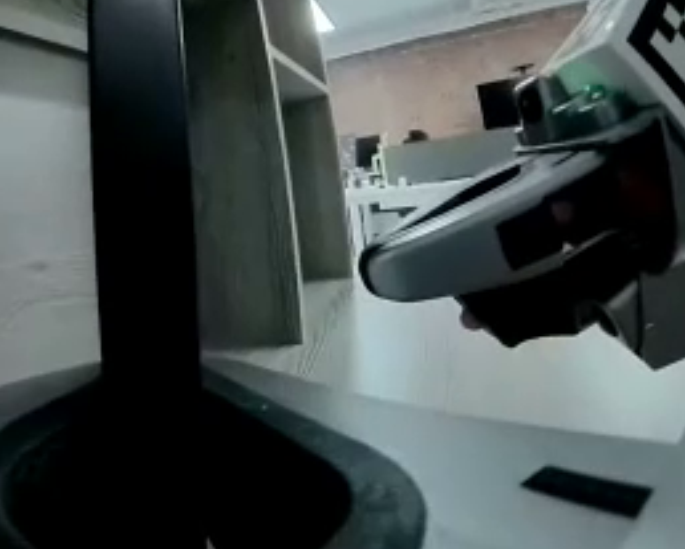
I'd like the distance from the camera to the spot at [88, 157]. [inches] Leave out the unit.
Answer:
11
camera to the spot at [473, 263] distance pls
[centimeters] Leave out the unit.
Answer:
18
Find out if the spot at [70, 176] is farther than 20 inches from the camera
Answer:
No
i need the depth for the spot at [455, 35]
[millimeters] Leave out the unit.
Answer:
4408
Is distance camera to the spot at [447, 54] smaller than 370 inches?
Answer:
Yes
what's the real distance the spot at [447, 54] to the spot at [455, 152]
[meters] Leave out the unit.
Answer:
2.55
